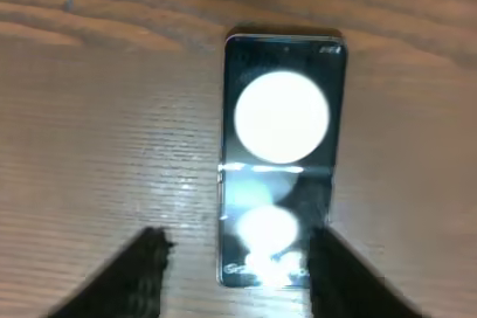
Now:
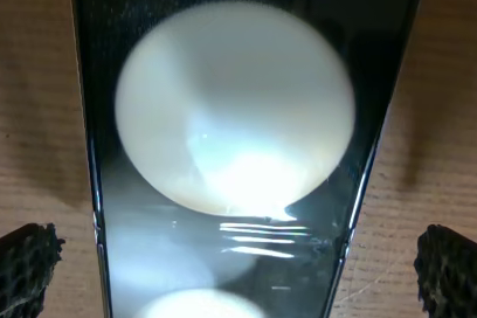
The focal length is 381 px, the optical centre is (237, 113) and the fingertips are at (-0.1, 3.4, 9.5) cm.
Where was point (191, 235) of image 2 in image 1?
[263, 175]
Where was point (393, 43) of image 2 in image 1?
[339, 84]
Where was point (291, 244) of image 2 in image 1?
[307, 177]
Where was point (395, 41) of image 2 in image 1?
[340, 83]
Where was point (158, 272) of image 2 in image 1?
[248, 197]
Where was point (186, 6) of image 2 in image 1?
[264, 74]
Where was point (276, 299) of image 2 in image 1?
[302, 209]
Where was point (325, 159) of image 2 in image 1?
[318, 135]
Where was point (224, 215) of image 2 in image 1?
[278, 163]
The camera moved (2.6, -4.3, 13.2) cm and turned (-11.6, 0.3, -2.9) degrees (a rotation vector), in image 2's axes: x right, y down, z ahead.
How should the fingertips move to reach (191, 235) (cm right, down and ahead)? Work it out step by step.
Match in image 1: (263, 175)
Lens distortion: small
Corrected for the turn = (263, 175) rotated by (11.6, -0.3, 2.9) degrees = (259, 99)
Shift in y = 99 - 235 = -136 px
Pixels from centre = 99 - 113 = -14 px
Depth = (focal length × move down - pixels from centre × move ahead) / shift = (381 × (-4.3) - (-14) × 13.2) / (-136) = (-1638.3 - (-184.8)) / (-136) = -1453.5 / (-136) = 10.7 cm
Right of the camera = (x - centre x) × depth / focal length = (191 - 237) × 10.7 / 381 = -1.3 cm
Down from the camera = (y - centre y) × depth / focal length = (235 - 113) × 10.7 / 381 = 3.4 cm
Offset = (right, down, depth) - fingertips = (-1.3, 3.4, 10.7) - (-0.1, 3.4, 9.5) = (-1.2, 0.0, 1.2) cm
Between the fingers? maybe
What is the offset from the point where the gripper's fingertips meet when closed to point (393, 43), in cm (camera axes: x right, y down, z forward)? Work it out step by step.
Match in image 1: (339, 84)
Lens distortion: small
Corrected for the turn = (339, 84) rotated by (11.6, -0.3, 2.9) degrees = (344, 10)
Shift in x = 344 - 393 = -49 px
Pixels from centre = 344 - 237 = 107 px
Depth = (focal length × move right - pixels from centre × move ahead) / shift = (381 × 2.6 - 107 × 13.2) / (-49) = (990.6 - 1412.4) / (-49) = -421.8 / (-49) = 8.6 cm
Right of the camera = (x - centre x) × depth / focal length = (393 - 237) × 8.6 / 381 = 3.5 cm
Down from the camera = (y - centre y) × depth / focal length = (43 - 113) × 8.6 / 381 = -1.6 cm
Offset = (right, down, depth) - fingertips = (3.5, -1.6, 8.6) - (-0.1, 3.4, 9.5) = (3.6, -5.0, -0.9) cm
Between the fingers? no
